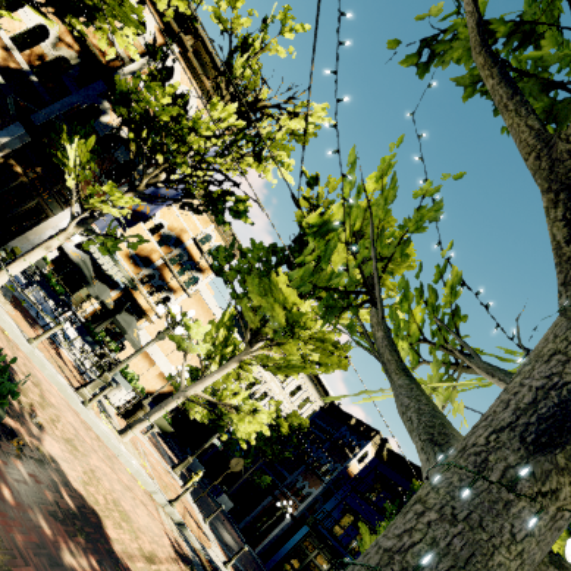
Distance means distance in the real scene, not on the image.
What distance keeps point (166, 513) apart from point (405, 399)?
1257 cm

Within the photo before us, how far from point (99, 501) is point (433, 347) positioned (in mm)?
6756

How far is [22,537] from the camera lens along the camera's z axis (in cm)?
442

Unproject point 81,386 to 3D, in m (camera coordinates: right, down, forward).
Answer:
(-5.34, 2.66, 12.19)

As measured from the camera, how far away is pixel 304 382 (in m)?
43.4

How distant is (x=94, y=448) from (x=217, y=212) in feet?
22.3

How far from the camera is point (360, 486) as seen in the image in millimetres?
29278

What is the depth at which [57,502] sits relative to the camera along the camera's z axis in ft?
19.3

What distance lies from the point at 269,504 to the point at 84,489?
29.8m

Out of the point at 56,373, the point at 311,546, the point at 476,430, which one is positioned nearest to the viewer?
the point at 476,430

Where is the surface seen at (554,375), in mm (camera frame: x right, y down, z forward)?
(718, 241, 1249)

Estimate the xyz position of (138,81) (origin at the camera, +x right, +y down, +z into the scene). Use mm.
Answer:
(-3912, -5418, 12701)

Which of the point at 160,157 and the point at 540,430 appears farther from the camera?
the point at 160,157

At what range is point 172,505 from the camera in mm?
12548

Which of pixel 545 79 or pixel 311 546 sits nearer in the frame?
pixel 545 79

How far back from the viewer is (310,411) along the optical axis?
1737 inches

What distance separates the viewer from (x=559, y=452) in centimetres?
107

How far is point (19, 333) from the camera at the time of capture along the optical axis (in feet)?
34.7

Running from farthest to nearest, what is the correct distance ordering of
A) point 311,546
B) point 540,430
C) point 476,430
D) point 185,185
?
point 311,546 > point 185,185 > point 476,430 > point 540,430

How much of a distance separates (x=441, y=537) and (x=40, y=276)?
16348 mm

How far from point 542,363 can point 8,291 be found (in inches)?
597

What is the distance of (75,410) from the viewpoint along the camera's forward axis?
1107 centimetres

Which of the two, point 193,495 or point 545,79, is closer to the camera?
point 545,79
